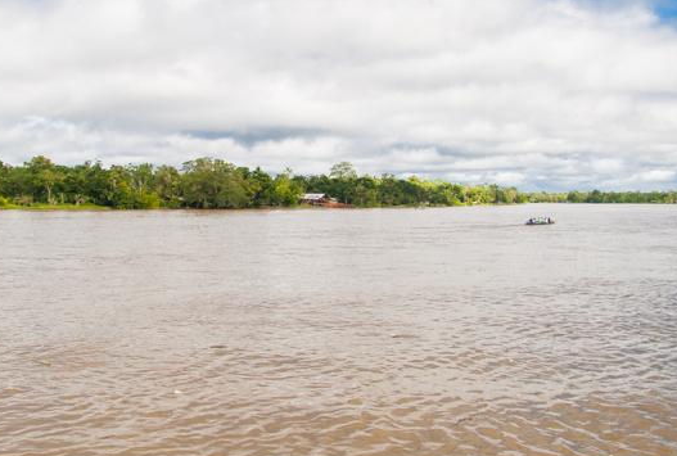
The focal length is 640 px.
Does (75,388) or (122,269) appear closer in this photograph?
(75,388)

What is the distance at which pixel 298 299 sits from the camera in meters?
27.6

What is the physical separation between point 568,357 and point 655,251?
156 feet

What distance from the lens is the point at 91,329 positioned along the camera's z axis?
19913 mm

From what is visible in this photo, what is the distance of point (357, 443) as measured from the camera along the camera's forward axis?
37.1ft

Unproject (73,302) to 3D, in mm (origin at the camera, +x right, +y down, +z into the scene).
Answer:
(-10810, 3076, 25020)

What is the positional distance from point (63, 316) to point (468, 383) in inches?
562

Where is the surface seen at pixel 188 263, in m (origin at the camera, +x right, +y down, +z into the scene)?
(-10.06, 2.42, 41.58)

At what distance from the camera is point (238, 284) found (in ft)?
105

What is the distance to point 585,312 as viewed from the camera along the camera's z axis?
26.7 m

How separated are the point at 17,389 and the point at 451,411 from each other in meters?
9.06

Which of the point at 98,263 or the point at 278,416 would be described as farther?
the point at 98,263

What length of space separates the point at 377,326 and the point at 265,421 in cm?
1013

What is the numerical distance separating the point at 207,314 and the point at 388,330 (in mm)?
6789

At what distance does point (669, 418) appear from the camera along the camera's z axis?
13.8m

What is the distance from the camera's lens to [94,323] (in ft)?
68.7

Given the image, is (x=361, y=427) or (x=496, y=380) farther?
(x=496, y=380)

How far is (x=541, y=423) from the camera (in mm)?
12899

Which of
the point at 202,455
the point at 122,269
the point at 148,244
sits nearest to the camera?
the point at 202,455

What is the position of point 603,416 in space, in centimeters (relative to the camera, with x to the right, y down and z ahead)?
(505, 365, 1357)

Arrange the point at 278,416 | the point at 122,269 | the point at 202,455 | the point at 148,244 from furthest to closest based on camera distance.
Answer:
the point at 148,244, the point at 122,269, the point at 278,416, the point at 202,455

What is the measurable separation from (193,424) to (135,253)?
1530 inches

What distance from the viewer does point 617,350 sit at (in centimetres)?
2002
